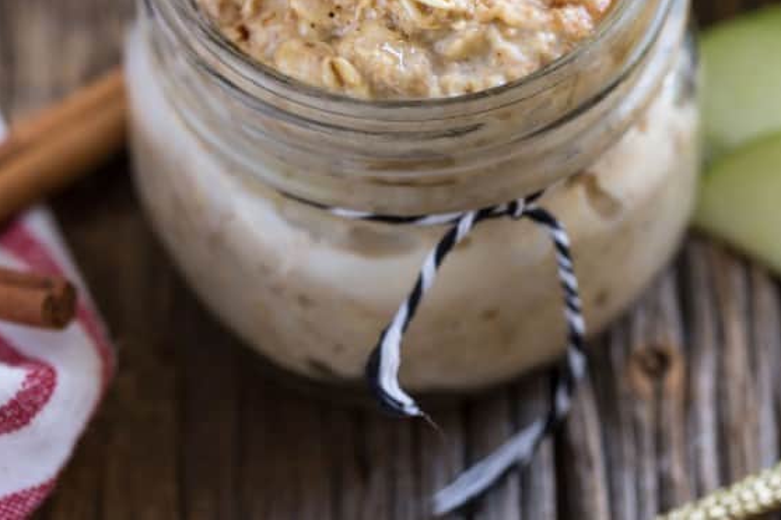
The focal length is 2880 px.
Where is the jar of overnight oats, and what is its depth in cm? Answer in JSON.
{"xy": [406, 123], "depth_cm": 38.7}
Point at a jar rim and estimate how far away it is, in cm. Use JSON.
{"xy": [405, 106], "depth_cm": 38.5}
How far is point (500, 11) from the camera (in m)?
0.392
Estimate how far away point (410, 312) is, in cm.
40.0
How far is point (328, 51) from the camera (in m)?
0.391
